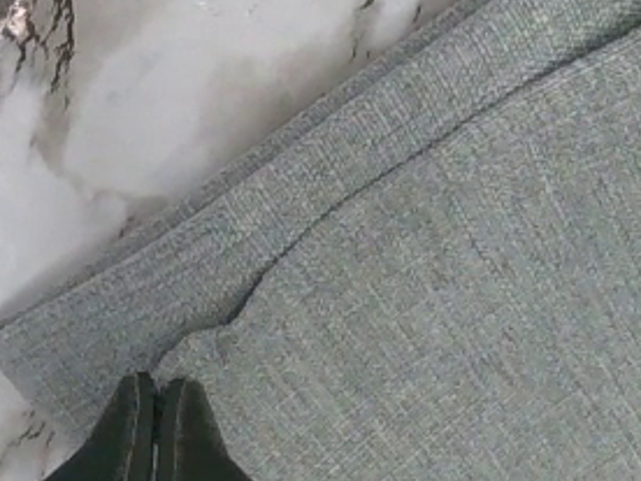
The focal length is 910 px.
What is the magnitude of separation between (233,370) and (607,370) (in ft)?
0.24

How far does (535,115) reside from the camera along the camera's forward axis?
6.18 inches

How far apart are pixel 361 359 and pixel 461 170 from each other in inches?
1.49

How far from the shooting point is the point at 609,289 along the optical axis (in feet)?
0.57

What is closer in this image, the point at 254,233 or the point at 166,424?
the point at 166,424

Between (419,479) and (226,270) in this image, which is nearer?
(226,270)

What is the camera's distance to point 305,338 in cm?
16.4

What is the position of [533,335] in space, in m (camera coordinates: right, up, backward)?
(0.039, -0.018, -0.174)

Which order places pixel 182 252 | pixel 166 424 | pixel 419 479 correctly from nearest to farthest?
pixel 166 424, pixel 182 252, pixel 419 479

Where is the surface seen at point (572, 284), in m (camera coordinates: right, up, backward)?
(0.045, -0.008, -0.172)

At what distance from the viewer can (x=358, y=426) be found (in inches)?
6.75

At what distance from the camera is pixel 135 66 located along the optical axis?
155 mm

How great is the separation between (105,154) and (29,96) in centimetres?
1.6

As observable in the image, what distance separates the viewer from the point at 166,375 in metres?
0.16

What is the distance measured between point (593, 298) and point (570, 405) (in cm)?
2.2

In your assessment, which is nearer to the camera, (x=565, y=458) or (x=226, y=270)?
(x=226, y=270)

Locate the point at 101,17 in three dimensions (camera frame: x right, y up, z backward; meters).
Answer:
(-0.037, 0.037, -0.151)

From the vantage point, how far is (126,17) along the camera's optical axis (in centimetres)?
15.2

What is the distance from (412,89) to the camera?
0.505 feet

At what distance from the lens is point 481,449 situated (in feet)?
0.59

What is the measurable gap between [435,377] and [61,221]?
0.07 meters

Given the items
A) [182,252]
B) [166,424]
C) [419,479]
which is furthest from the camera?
[419,479]
